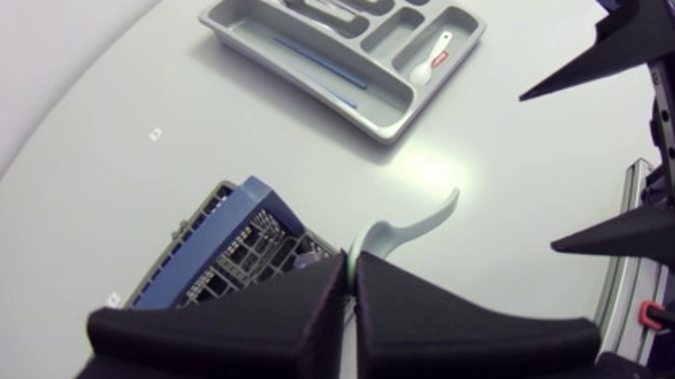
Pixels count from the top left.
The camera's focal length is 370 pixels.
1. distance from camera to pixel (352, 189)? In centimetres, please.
Approximately 42.1 cm
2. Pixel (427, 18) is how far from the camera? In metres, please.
Approximately 0.484 m
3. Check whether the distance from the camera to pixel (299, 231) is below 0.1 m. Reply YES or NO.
NO
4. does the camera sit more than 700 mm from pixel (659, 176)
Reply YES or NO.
NO
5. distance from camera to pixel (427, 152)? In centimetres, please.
Approximately 43.7 cm
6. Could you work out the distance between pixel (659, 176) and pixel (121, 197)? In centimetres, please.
Approximately 70.0 cm
